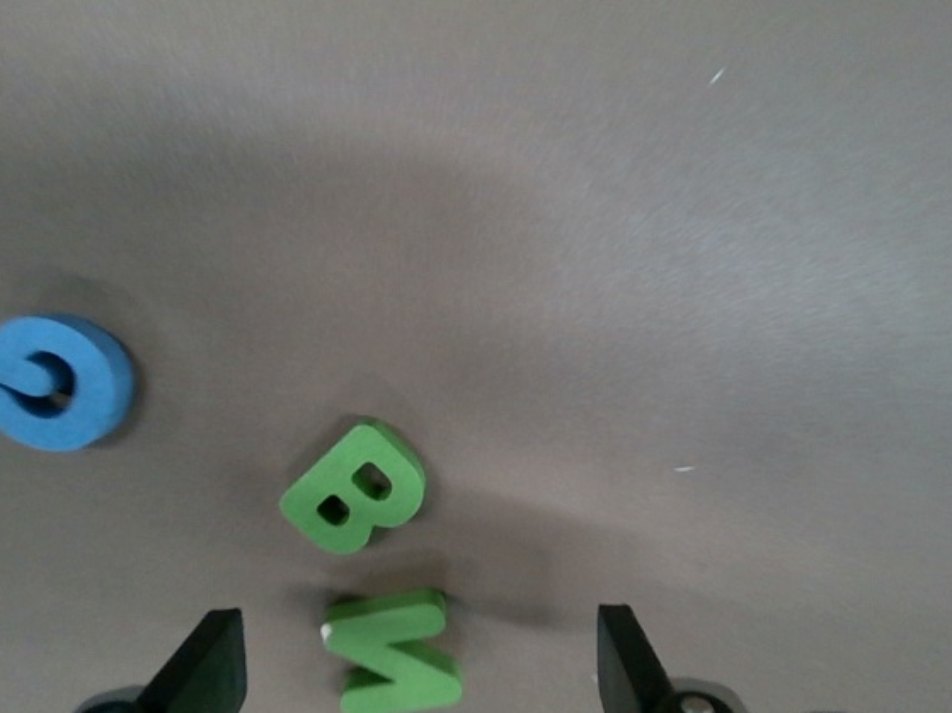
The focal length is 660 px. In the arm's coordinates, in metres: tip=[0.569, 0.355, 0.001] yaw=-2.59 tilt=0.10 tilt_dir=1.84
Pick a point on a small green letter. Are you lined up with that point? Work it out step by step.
Small green letter: pixel (367, 484)
Where the gripper would land: (420, 623)
Error right in the image ≈ -0.011 m
Error up in the image ≈ 0.037 m
Image right, in the arm's axes = (cos(yaw), sin(yaw)) = (cos(-2.59), sin(-2.59)) = (-0.852, -0.524)
Image up, in the arm's axes = (-sin(yaw), cos(yaw)) = (0.524, -0.852)
Move = error right × image right + error up × image up = -0.011 × (-0.852, -0.524) + 0.037 × (0.524, -0.852) = (0.029, -0.026) m
New position = tip + move = (0.569, 0.355) + (0.029, -0.026) = (0.598, 0.329) m
Distance to move = √(0.029² + (-0.026)²) = 0.039 m
Lined up (within 0.02 m)? 0.039 ≥ 0.02, so no
